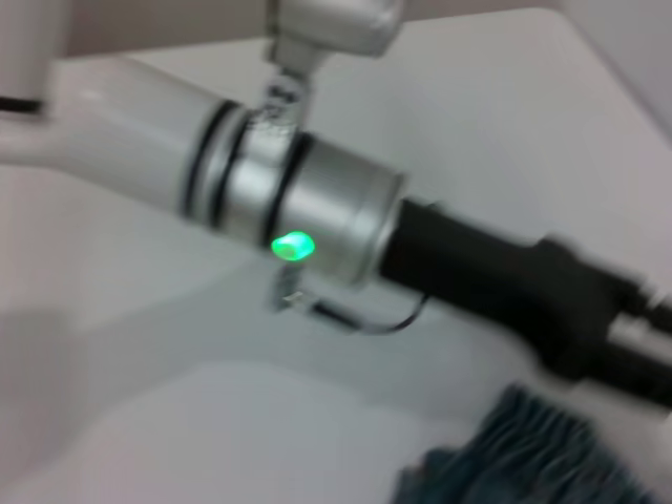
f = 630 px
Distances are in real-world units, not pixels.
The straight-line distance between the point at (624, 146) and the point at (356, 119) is 225 millimetres.
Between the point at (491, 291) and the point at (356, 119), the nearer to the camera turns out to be the point at (491, 291).
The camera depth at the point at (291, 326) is 423 millimetres.
